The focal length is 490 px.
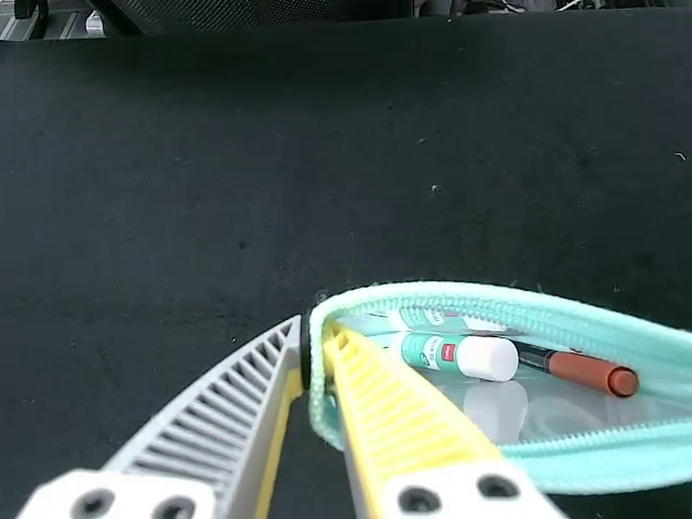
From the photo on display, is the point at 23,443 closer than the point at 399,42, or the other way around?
the point at 23,443

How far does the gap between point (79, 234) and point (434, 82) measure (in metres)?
0.259

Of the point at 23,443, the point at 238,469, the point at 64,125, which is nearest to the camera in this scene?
the point at 238,469

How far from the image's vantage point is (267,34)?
1.202ft

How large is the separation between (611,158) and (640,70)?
7.3 centimetres

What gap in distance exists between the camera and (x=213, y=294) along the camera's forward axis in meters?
0.304

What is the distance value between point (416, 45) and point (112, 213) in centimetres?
24.0

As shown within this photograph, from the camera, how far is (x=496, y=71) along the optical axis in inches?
13.40

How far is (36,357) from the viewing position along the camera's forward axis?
0.299m

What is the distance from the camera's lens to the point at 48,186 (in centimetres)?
33.8

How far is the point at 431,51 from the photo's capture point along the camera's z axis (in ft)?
1.148

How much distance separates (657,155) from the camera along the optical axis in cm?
31.1

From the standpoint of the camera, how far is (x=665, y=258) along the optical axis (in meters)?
0.290

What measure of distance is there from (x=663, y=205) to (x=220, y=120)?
0.291 m

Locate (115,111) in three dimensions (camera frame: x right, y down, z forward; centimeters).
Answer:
(-15.7, -10.1, 35.4)

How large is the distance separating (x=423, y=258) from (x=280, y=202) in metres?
0.099

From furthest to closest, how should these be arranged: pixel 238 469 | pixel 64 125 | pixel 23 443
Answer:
pixel 64 125
pixel 23 443
pixel 238 469

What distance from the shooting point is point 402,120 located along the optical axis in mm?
334

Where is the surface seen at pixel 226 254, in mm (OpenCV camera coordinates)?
(-69, 1, 312)

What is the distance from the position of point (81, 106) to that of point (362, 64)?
206 mm

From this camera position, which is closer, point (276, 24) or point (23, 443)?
point (23, 443)

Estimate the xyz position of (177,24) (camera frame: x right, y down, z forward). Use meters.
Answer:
(-0.126, -0.184, 0.399)

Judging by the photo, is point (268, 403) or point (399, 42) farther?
point (399, 42)
